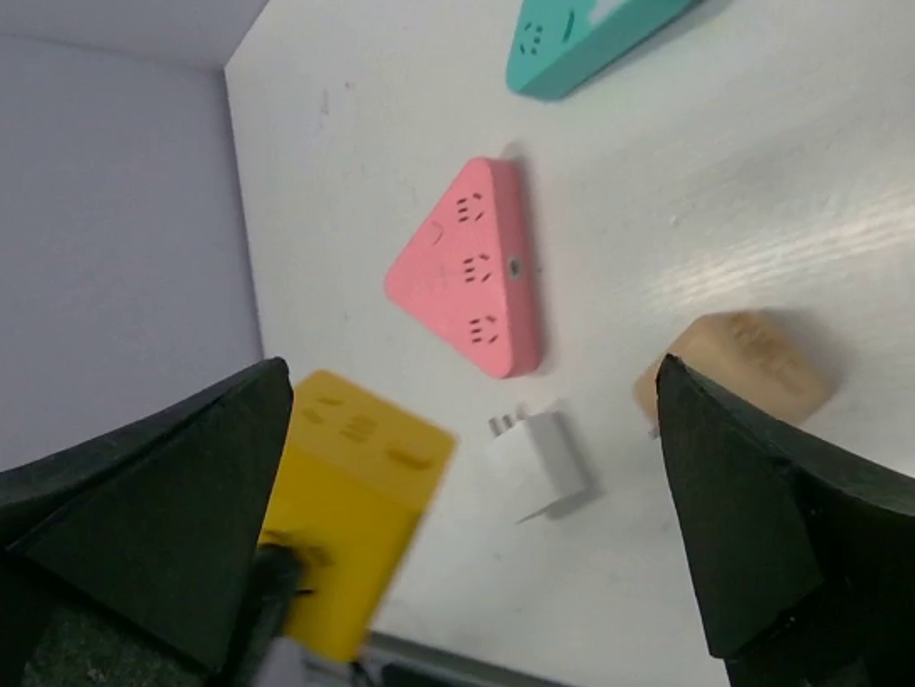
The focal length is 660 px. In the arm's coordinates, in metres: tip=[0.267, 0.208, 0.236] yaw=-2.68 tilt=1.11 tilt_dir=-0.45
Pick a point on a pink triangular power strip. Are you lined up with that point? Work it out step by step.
Pink triangular power strip: pixel (472, 266)
Going straight down, the gripper lands at: (882, 307)
Offset right in the picture ≈ -0.244 m
Offset up in the picture ≈ 0.010 m
Picture right, in the arm's axes = (cos(yaw), sin(yaw)) = (cos(-2.68), sin(-2.68)) = (-0.895, -0.445)
Picture up, in the arm's axes = (-sin(yaw), cos(yaw)) = (0.445, -0.895)
Move = offset right · picture right + offset up · picture up = -0.244 · (-0.895, -0.445) + 0.010 · (0.445, -0.895) = (0.223, 0.100) m
Target = tip + move = (0.267, 0.208) + (0.223, 0.100) = (0.490, 0.308) m
Distance to move = √(0.223² + 0.100²) = 0.244 m
Lined up (within 0.02 m)? 0.244 ≥ 0.02, so no
